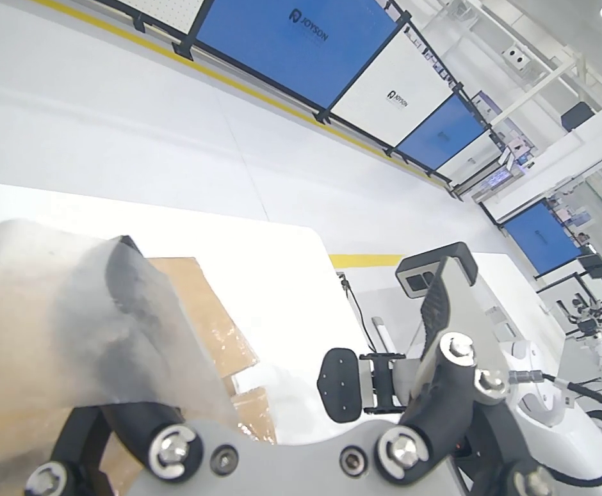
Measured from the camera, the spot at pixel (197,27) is 1.96 m away.
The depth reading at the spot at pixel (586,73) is 4.49 m.
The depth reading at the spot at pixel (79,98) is 1.27 m.
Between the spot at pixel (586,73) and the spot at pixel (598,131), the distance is 1.21 m.
